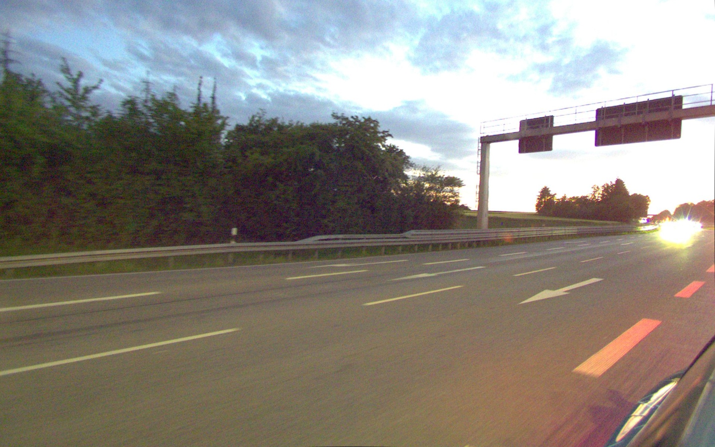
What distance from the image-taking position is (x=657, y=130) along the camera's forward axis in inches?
805

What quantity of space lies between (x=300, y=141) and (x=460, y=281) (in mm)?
14439

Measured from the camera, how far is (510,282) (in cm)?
904

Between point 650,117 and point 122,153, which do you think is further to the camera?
point 650,117

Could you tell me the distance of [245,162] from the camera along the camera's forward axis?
19.3 meters

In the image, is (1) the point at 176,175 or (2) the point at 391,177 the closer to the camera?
(1) the point at 176,175

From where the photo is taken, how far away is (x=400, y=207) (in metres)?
25.4

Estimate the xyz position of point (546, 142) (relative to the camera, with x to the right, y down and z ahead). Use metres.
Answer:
(12.82, -4.89, 24.51)

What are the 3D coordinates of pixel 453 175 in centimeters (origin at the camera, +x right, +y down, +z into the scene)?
(773, -326, 2847)

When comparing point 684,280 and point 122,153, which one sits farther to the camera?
point 122,153

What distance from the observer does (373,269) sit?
11725 mm

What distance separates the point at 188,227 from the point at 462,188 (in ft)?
65.2

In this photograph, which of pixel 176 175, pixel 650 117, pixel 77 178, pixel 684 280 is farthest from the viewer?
pixel 650 117

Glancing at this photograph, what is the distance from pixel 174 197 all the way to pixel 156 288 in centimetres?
911

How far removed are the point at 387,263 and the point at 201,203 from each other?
875 centimetres

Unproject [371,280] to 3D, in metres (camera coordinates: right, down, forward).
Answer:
(0.47, 1.50, 9.38)

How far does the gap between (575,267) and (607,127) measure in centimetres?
1393

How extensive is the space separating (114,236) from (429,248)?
52.2ft

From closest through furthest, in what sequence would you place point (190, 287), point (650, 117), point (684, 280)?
point (190, 287) → point (684, 280) → point (650, 117)

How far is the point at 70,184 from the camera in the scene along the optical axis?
14.3 metres

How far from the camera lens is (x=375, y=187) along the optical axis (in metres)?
23.4

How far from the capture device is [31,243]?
13.5 m

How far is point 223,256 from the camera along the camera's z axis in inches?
621
